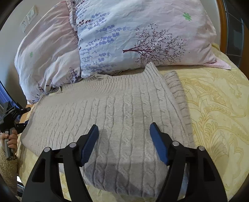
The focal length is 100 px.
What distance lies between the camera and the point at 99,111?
0.518ft

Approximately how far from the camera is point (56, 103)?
0.237m

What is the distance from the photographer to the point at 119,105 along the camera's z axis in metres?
0.155

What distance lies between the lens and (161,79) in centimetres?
16.4

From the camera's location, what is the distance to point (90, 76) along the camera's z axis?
0.262 m

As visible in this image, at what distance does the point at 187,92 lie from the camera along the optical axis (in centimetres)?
15.3

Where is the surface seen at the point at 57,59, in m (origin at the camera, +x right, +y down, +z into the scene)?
(-0.242, -0.153, 0.260)

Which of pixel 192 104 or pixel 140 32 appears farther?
pixel 140 32

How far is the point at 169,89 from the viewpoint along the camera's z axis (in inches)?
5.79

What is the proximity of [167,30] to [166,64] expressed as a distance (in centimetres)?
8.8

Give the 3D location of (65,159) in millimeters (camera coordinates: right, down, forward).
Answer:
(-46, 45, 54)

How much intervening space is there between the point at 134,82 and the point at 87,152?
0.518 ft

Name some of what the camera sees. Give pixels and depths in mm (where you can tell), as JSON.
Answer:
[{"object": "floral pillows", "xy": [132, 35], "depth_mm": 172}, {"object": "yellow patterned bedspread", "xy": [218, 108]}]

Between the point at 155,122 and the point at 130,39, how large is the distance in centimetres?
17.6

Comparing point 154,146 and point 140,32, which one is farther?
point 140,32

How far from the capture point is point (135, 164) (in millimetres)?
90

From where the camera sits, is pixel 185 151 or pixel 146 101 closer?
pixel 185 151

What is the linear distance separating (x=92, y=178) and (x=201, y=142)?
153mm
